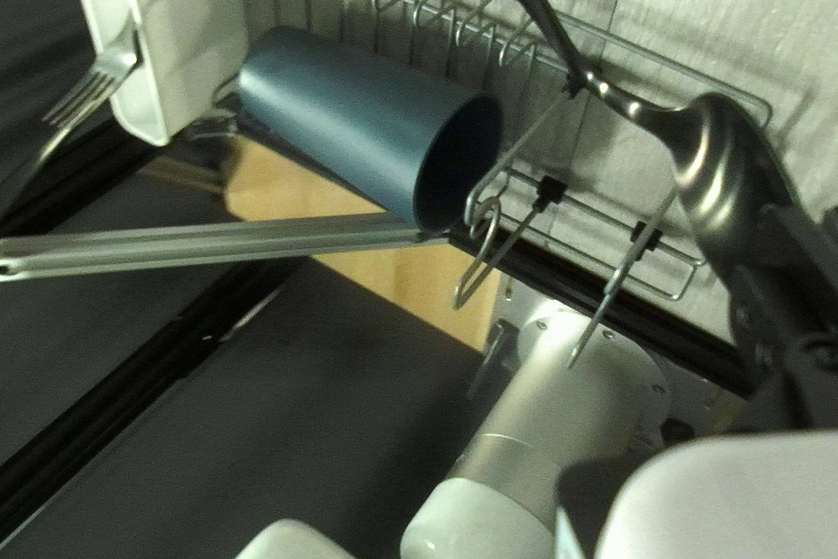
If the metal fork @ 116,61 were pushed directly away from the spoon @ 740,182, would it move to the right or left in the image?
Left.
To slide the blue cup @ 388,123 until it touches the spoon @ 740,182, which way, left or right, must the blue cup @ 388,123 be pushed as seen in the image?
Right.
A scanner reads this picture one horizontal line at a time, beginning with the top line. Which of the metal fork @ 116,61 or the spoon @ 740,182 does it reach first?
The metal fork.
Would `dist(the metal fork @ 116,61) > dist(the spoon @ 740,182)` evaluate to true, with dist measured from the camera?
Yes.
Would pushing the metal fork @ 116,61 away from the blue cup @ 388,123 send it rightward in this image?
No.
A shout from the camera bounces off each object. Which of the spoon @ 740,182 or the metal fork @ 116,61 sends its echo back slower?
The metal fork.
